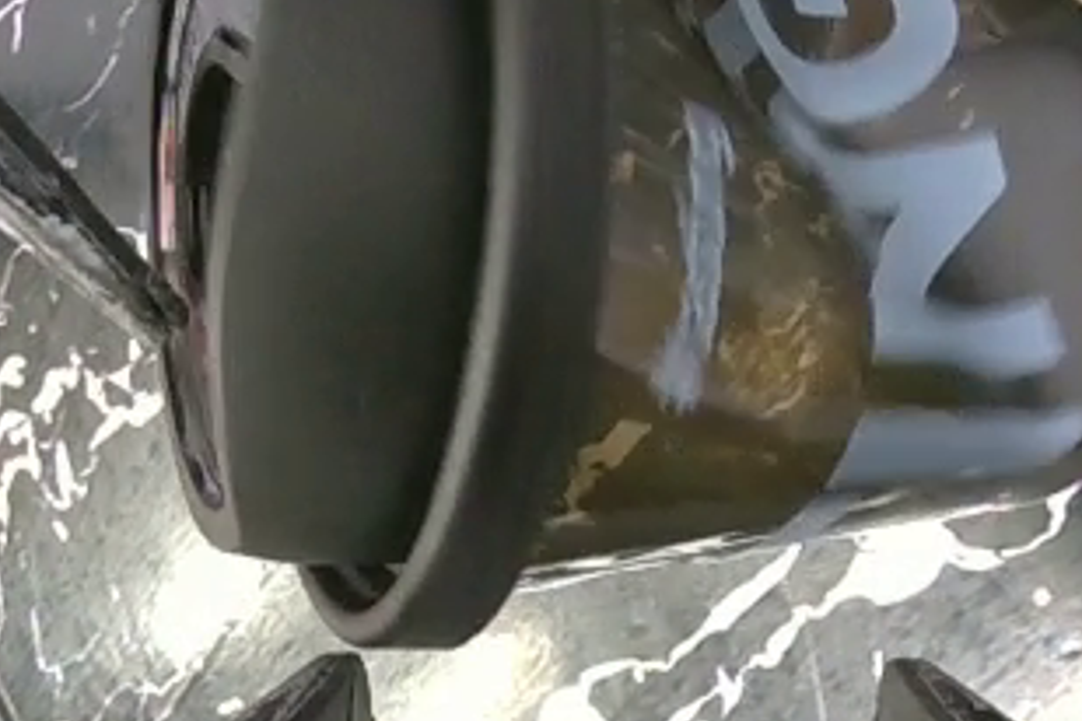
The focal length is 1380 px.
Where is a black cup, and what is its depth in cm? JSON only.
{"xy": [635, 204], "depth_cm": 11.4}
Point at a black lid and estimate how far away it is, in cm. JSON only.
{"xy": [386, 47], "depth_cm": 10.7}
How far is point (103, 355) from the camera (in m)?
0.336
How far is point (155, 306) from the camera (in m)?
0.137
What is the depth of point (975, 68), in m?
0.145
